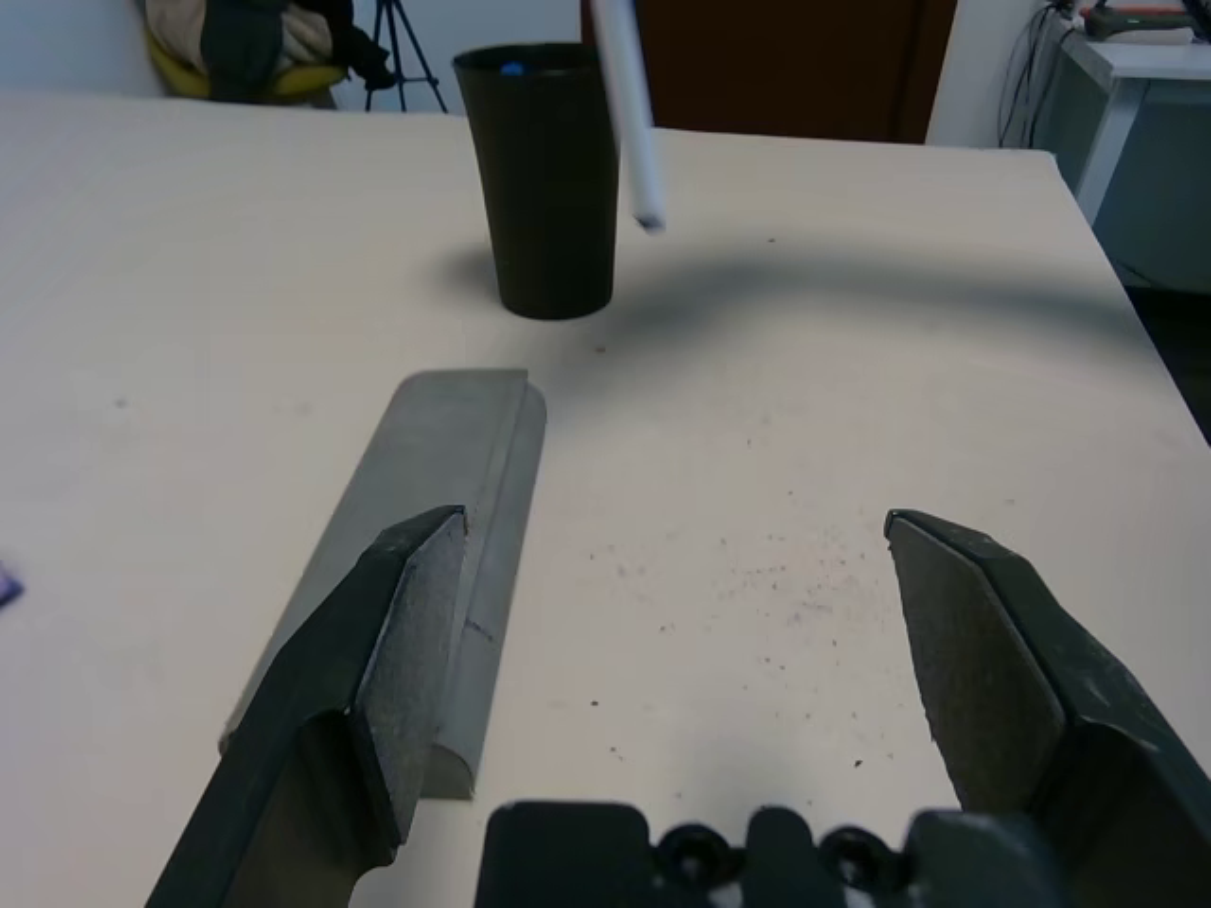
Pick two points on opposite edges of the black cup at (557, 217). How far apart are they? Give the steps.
Actual size ≈ 13.2 cm
Edges: (522, 46), (577, 315)
Apparent size = √((577 - 522)² + (315 - 46)²) = 275 px
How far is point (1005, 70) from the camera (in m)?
1.691
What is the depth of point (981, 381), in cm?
31.9
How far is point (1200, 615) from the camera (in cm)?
21.2
